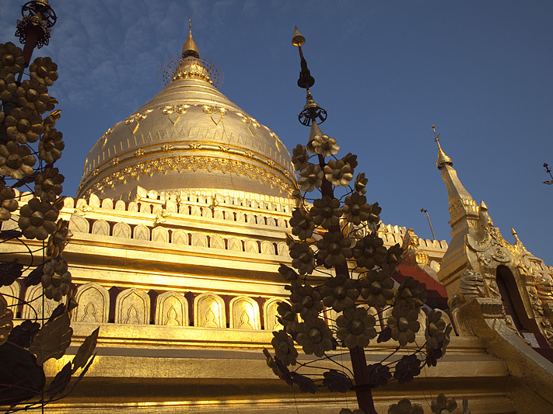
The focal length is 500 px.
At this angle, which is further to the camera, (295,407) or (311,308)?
(295,407)

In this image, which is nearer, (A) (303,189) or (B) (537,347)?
(A) (303,189)

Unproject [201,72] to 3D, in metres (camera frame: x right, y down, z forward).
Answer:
(-4.36, -7.86, 29.10)

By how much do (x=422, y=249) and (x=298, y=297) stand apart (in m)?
13.7

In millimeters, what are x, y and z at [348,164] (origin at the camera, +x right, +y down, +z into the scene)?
(512, -303, 3549)

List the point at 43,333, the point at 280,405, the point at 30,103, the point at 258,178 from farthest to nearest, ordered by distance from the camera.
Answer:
1. the point at 258,178
2. the point at 280,405
3. the point at 30,103
4. the point at 43,333

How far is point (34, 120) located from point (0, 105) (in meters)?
0.19

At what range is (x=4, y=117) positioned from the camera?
2805 mm

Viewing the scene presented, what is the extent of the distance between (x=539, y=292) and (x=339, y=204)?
18.8 feet

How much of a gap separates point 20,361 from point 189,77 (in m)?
27.4

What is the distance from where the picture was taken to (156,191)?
1708 cm

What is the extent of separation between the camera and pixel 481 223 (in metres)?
8.07

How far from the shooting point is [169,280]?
8.58 m

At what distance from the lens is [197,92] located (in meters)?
25.1

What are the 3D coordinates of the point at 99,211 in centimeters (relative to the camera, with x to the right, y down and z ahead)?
(-422, 11, 1180)

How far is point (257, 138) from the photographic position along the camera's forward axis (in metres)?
21.8

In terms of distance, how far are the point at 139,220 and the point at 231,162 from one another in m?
8.09

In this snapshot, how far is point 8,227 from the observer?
7564mm

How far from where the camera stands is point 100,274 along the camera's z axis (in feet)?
26.5

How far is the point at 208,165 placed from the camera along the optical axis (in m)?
19.2

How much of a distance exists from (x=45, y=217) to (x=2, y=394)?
89 centimetres

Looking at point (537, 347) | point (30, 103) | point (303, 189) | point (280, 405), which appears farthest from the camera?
point (537, 347)

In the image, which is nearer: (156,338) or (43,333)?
(43,333)
